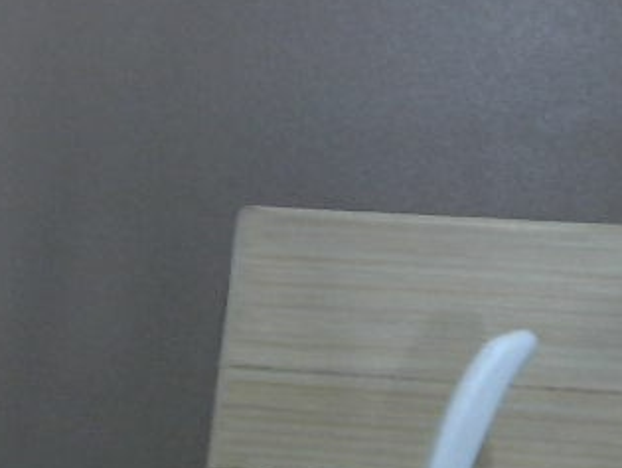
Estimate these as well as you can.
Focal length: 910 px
Operator: If you stretched a string from point (577, 101) straight to point (423, 210), how long would it be, in mm?
Robot: 54
Operator: How far does point (480, 46) sit from point (555, 241), in mm?
Robot: 71
Operator: Compute the depth of point (417, 22) in camera coordinates. (in mm)
Robot: 262
Operator: depth from camera for point (389, 204)
(in mm)
Robot: 241
Operator: camera to point (480, 46) distance pls
(in mm)
Robot: 258
Operator: Compare the depth of point (555, 241) and point (577, 101); which is closer to the camera?
Robot: point (555, 241)
